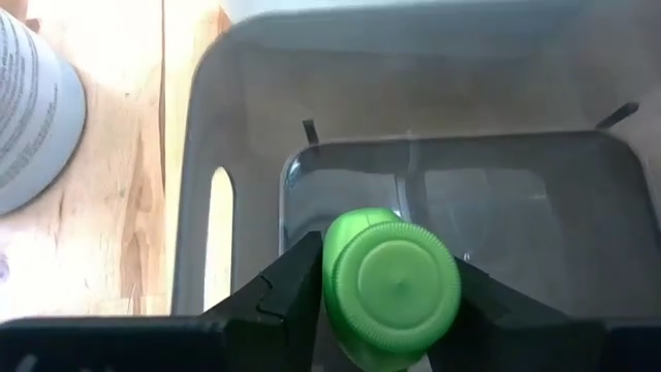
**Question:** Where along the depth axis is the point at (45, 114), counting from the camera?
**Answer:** about 16.0 centimetres

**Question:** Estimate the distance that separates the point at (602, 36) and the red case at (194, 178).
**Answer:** no red case in view

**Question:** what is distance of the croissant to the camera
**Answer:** not in frame

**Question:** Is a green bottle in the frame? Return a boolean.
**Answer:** true

